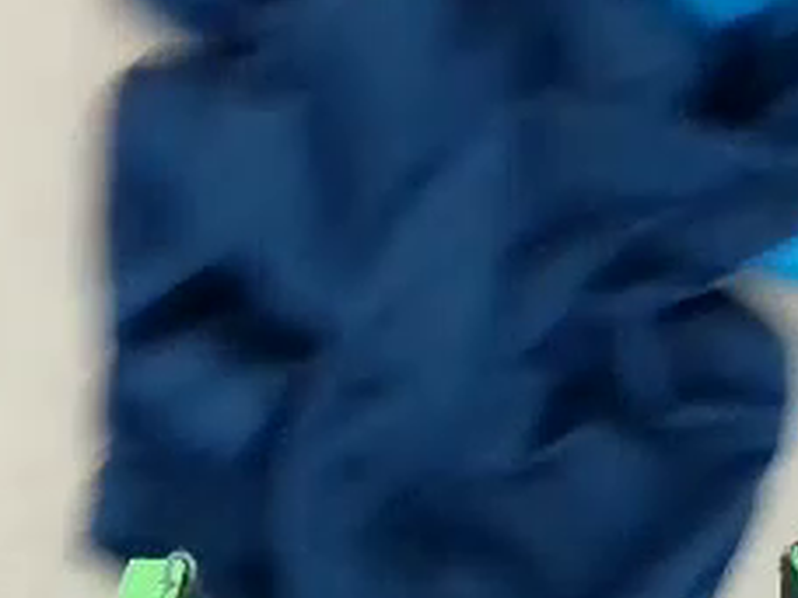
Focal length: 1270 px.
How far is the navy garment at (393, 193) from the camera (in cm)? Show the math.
Actual span ≈ 22.0 cm
Edges: (124, 84), (783, 351)
Span in pixels = √((783 − 124)² + (351 − 84)²) = 711 px
Depth = focal length × actual span / span in pixels = 1270 × 22.0 / 711 = 39.3 cm
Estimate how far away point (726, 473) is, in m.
0.388
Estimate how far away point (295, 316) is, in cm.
34.6
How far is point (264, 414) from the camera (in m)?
0.353
